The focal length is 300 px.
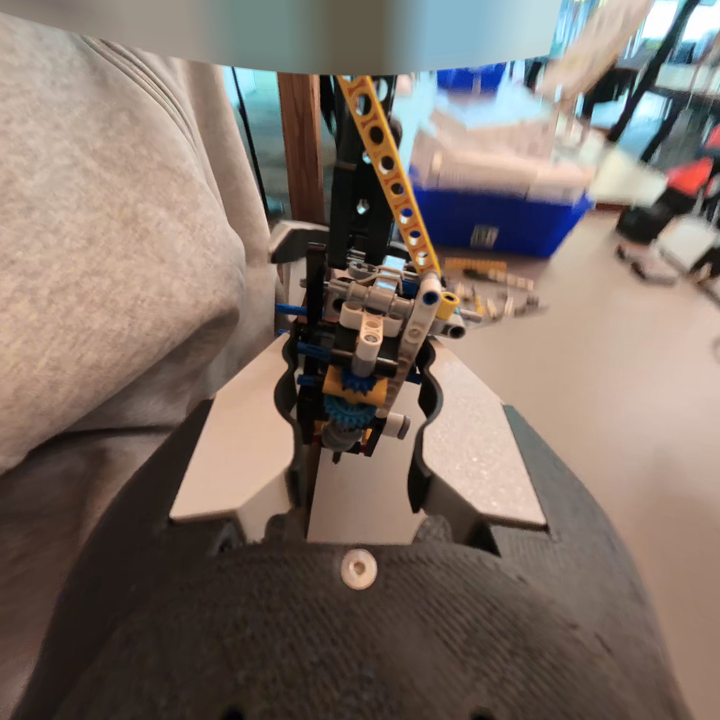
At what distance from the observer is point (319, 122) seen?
1.68 meters

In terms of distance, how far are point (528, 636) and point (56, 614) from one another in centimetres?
7.2

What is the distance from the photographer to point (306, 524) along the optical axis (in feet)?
0.85

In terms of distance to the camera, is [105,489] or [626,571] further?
[105,489]

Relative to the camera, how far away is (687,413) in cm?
34.1

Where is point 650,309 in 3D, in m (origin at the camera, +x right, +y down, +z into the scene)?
(0.446, -0.078, 0.464)

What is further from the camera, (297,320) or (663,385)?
(663,385)

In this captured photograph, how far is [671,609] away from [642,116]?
240.16 inches

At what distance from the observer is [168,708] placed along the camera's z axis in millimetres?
37

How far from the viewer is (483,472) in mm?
70

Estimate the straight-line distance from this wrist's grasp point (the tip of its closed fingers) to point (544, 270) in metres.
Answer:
0.51

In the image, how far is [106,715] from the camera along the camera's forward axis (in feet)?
0.12

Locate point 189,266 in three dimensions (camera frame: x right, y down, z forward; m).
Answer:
(-0.093, -0.051, 0.165)

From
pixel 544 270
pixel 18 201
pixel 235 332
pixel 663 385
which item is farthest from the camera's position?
pixel 544 270

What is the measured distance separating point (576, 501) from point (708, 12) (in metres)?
6.78

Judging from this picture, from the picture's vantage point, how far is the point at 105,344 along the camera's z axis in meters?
0.13

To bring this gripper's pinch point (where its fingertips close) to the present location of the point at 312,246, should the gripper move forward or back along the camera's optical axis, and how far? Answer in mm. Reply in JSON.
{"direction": "back", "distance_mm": 27}

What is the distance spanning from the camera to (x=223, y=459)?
7.3 cm

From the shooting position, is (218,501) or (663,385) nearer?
(218,501)

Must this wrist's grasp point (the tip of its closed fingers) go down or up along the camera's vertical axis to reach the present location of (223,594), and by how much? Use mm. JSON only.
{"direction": "down", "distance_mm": 51}

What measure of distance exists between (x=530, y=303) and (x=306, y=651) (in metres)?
0.50

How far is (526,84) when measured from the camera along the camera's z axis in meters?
3.35

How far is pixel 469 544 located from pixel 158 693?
0.189ft

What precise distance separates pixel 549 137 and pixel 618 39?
57.9 centimetres

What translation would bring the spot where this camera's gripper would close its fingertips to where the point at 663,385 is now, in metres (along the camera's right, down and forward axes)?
(0.369, 0.046, 0.214)

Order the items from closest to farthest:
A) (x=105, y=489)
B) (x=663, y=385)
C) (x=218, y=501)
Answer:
(x=218, y=501), (x=105, y=489), (x=663, y=385)

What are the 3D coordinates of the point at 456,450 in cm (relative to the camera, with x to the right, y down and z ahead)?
(2.4, 2.3, 7.5)
